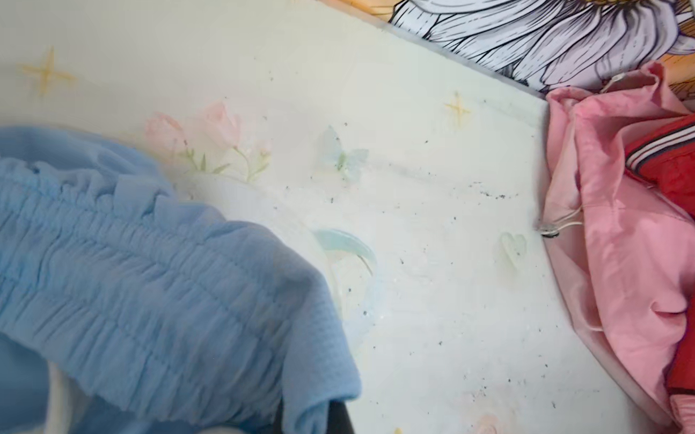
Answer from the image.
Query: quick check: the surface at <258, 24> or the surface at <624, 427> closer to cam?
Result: The surface at <258, 24>
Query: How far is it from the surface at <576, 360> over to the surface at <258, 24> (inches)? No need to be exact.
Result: 16 in
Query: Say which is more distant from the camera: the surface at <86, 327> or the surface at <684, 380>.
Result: The surface at <684, 380>
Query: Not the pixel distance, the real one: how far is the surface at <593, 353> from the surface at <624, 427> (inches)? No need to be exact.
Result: 3 in
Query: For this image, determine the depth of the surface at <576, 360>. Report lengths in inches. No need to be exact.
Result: 15 in
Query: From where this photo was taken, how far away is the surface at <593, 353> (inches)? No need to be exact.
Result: 15 in
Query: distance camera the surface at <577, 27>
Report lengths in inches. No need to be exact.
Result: 15 in
